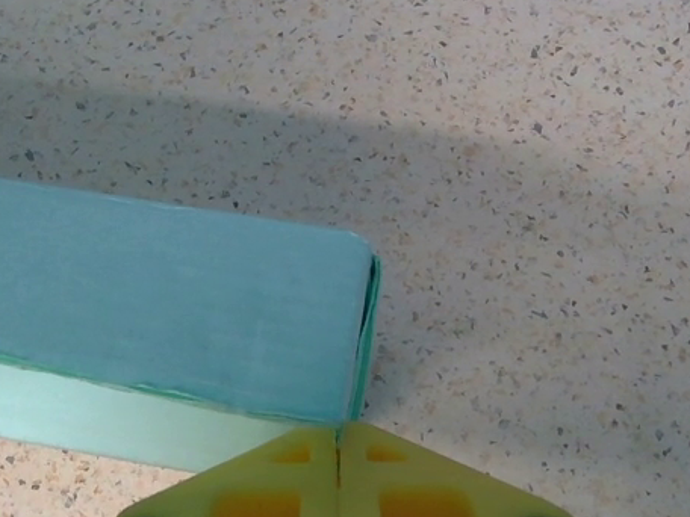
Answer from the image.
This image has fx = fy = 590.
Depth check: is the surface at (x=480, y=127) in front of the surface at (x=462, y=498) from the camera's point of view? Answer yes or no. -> no
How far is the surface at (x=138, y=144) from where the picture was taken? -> The scene depth at the surface at (x=138, y=144) is 21.8 cm.
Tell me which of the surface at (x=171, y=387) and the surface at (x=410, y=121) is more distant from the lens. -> Seen from the camera, of the surface at (x=171, y=387) and the surface at (x=410, y=121) the further one is the surface at (x=410, y=121).
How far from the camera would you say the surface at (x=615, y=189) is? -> Relative to the camera, the surface at (x=615, y=189) sits at a depth of 21.1 cm.
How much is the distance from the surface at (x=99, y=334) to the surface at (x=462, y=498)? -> Between the surface at (x=99, y=334) and the surface at (x=462, y=498), the distance is 5.5 cm.
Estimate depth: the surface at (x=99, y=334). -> The z-distance from the camera to the surface at (x=99, y=334) is 8.6 cm.
